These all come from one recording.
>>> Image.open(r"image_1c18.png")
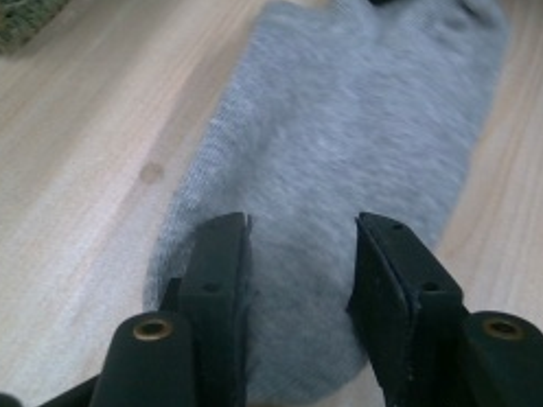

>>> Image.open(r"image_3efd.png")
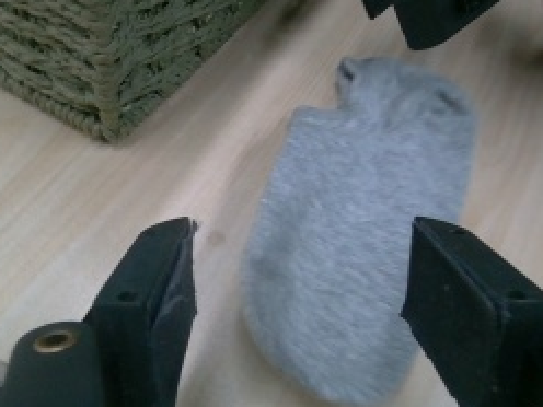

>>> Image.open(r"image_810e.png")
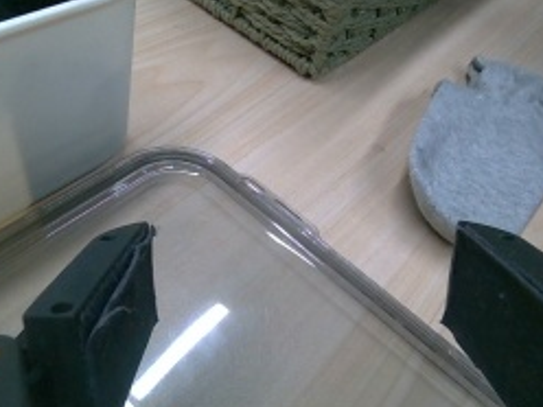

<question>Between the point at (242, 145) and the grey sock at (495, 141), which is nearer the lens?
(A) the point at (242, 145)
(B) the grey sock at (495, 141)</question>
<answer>A</answer>
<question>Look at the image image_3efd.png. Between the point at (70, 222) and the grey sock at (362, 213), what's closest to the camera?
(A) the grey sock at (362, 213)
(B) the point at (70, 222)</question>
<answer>B</answer>
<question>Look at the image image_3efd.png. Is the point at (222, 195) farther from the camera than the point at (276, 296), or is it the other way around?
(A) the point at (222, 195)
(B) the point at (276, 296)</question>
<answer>A</answer>
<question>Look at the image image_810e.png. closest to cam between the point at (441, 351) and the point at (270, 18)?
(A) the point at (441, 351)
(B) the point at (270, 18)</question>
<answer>A</answer>
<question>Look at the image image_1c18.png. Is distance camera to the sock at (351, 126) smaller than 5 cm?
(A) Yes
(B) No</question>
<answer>B</answer>
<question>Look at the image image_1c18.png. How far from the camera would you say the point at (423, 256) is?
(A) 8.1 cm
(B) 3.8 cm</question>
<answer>A</answer>
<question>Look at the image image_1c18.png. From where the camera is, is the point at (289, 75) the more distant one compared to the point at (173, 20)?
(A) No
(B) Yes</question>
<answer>A</answer>
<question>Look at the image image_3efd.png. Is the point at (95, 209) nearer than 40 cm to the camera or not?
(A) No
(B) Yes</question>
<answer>B</answer>
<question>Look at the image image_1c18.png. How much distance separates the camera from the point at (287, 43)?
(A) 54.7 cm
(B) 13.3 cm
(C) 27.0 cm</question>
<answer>B</answer>
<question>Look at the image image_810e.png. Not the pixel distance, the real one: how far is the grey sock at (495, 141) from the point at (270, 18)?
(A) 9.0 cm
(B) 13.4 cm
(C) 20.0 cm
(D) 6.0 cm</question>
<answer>B</answer>
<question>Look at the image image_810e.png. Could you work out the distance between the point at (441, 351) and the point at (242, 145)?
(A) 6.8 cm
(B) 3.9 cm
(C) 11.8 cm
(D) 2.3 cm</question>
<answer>C</answer>
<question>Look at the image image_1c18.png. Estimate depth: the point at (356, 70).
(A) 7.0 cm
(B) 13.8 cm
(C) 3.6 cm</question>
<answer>B</answer>
